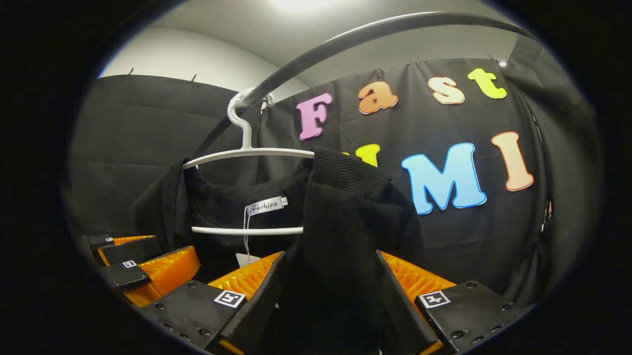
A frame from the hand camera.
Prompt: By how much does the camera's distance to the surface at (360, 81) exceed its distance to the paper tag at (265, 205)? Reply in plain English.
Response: Estimated 74.7 cm.

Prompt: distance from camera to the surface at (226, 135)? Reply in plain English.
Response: Looks like 106.4 cm.

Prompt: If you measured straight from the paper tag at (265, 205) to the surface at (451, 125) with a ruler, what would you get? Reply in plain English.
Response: ~83.3 cm

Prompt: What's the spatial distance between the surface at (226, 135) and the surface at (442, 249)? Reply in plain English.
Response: Around 140.7 cm.

